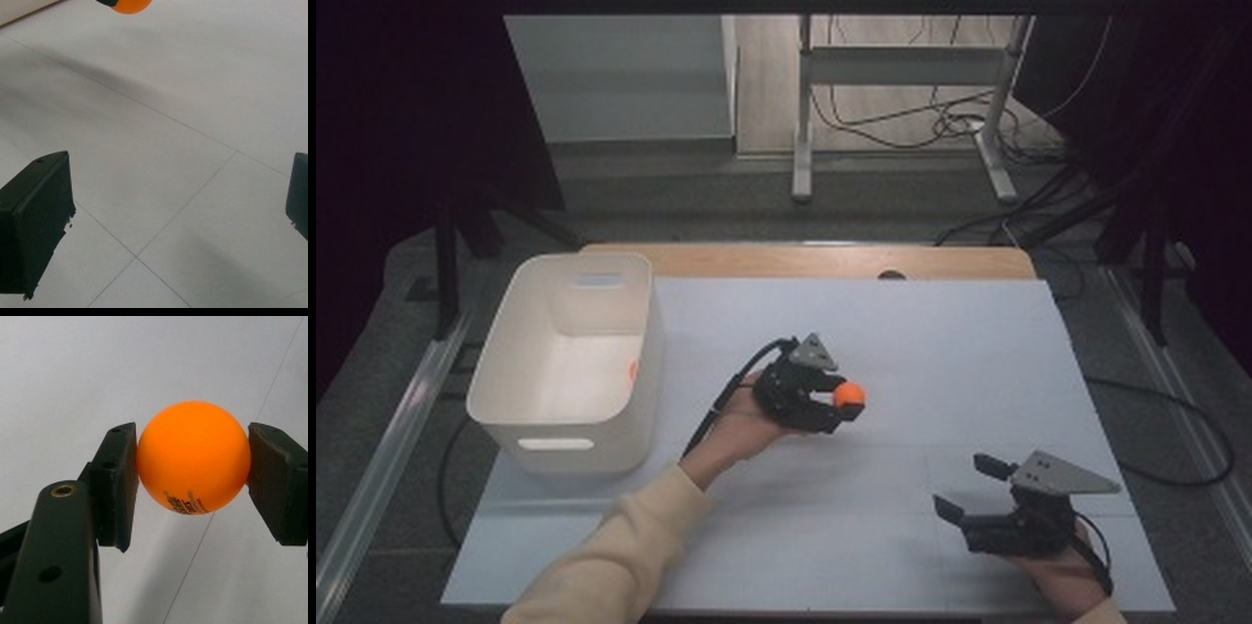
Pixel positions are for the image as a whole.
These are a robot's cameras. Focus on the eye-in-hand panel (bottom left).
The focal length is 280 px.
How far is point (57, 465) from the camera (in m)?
0.183
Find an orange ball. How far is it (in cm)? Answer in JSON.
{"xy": [193, 457], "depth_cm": 7.7}
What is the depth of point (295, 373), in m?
0.255
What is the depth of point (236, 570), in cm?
16.2
